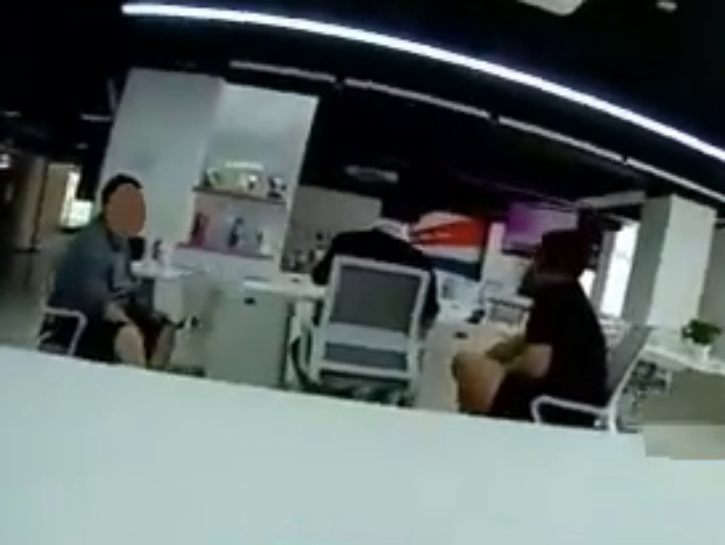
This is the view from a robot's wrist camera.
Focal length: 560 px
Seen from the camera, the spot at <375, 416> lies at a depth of 87 cm.
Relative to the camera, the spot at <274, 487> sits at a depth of 54 cm.
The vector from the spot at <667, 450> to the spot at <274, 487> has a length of 72 cm.
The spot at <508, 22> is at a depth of 318 cm.
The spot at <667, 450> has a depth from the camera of 86 cm.
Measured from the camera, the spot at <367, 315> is 253 cm away.
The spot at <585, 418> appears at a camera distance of 191 cm.
